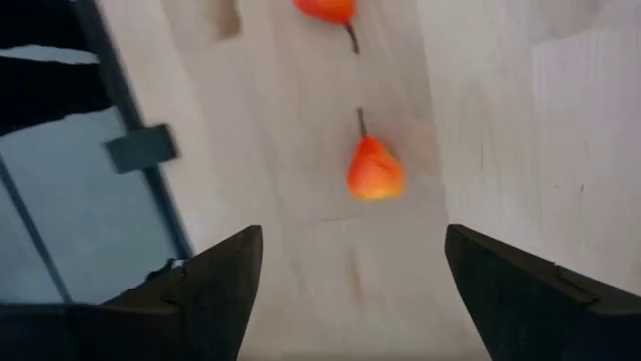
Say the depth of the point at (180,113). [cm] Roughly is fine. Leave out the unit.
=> 21
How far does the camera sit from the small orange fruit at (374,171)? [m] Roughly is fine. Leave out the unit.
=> 0.16
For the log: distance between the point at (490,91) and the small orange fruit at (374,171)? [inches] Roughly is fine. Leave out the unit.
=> 3
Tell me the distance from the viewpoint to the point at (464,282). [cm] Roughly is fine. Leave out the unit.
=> 10
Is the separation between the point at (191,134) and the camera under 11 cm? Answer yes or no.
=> no
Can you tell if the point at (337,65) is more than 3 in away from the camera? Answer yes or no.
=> yes
